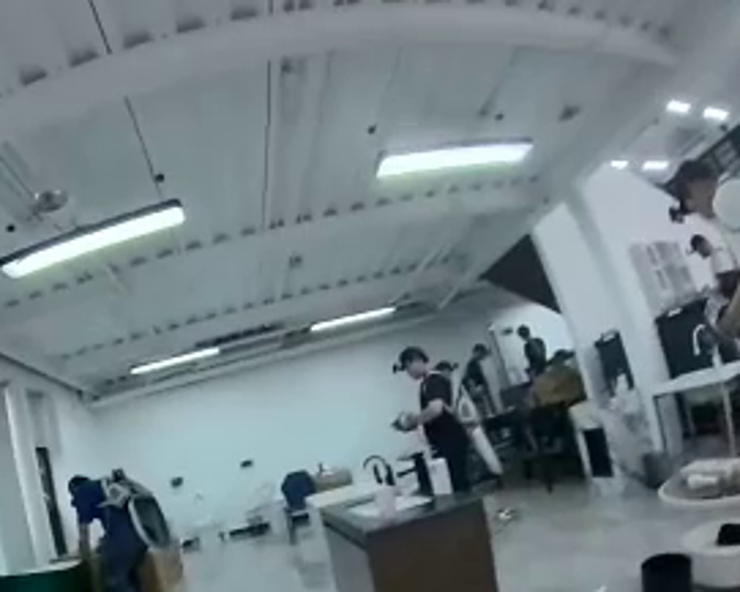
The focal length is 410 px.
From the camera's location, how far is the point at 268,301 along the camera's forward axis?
452.9cm

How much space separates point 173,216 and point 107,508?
2.001 metres

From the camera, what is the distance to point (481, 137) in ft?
11.177

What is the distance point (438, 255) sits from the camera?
5.065 metres

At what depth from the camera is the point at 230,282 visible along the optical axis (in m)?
3.971

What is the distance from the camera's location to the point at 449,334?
5283 millimetres

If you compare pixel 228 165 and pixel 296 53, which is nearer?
pixel 296 53

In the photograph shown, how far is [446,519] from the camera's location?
4.496 feet

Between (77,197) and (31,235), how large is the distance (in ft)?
1.587

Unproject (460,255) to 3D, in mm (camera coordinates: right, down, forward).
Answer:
(1039, -479, 5213)

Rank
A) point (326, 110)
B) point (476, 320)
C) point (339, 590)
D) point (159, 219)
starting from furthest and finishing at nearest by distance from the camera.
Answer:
1. point (476, 320)
2. point (326, 110)
3. point (159, 219)
4. point (339, 590)

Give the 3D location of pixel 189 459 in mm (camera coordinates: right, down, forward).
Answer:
(-1856, 1725, 3892)

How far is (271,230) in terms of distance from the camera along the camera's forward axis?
3454 mm

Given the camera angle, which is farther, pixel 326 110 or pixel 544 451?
pixel 544 451

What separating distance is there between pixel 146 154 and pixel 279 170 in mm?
934

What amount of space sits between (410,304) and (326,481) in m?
2.309

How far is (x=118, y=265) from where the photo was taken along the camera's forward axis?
299.0 centimetres

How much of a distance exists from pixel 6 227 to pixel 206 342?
8.321 feet

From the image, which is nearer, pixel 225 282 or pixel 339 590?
pixel 339 590

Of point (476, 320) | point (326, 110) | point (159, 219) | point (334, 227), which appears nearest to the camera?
point (159, 219)

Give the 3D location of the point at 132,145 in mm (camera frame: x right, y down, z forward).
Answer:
(-1201, -901, 2053)

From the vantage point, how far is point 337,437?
4423 mm

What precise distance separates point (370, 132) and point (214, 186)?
107.6cm
